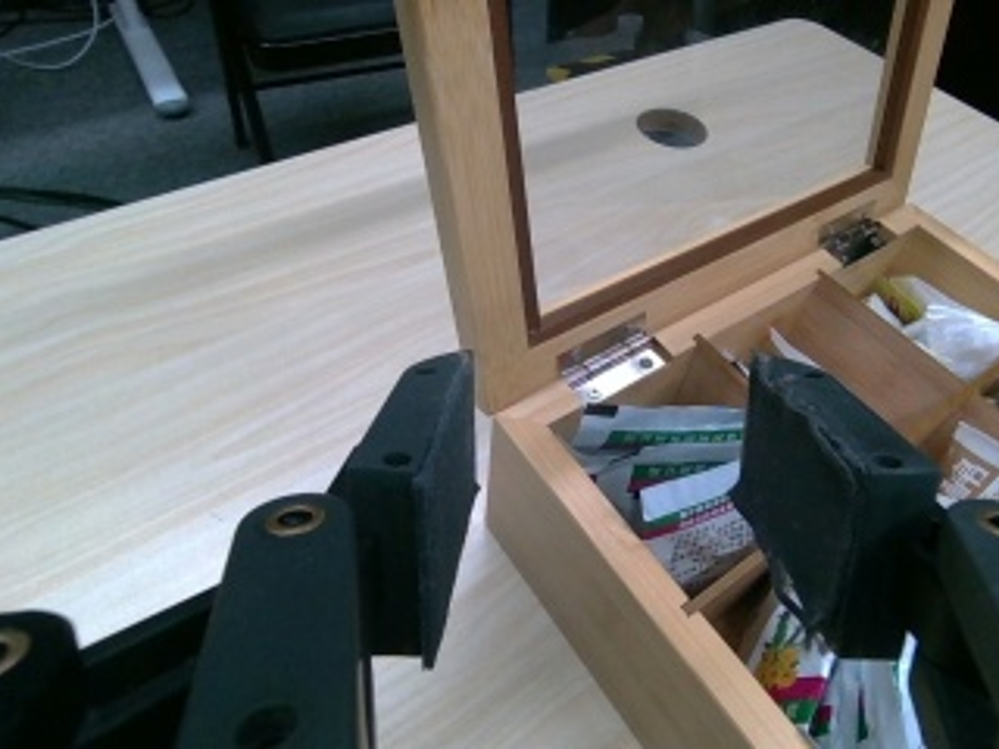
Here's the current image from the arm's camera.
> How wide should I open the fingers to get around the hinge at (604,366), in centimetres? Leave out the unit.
1.8
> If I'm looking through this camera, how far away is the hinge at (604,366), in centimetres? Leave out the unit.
22.8
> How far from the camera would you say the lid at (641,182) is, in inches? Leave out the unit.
8.9
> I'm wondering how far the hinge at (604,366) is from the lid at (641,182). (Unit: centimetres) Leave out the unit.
6.3
